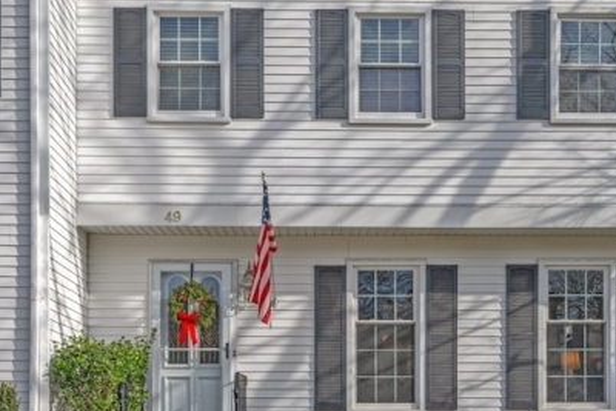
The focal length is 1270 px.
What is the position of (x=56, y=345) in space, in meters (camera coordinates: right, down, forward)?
(-2.43, 1.36, 12.28)

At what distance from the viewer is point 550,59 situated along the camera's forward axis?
13.7 meters

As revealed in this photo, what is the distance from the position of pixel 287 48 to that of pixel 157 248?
8.64ft

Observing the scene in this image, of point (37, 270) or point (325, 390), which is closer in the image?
point (37, 270)

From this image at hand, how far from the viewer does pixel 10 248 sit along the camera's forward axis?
469 inches

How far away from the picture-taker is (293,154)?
1357 cm

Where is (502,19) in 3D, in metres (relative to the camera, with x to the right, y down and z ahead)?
(2.12, -2.03, 13.78)

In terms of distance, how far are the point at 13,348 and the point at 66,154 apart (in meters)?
2.18

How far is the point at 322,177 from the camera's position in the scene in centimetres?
1352

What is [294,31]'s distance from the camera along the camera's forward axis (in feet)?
45.0

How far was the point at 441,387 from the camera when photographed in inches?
545

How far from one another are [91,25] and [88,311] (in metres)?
3.12

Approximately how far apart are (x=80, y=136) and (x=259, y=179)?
1.95m

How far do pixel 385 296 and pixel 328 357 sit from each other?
36.9 inches

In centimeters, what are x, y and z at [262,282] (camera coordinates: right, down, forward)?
(-46, 78, 1275)

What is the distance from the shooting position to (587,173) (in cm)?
1360

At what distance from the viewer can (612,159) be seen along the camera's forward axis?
1362 centimetres

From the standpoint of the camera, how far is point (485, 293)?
14.0 m

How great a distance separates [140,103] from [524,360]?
503 cm
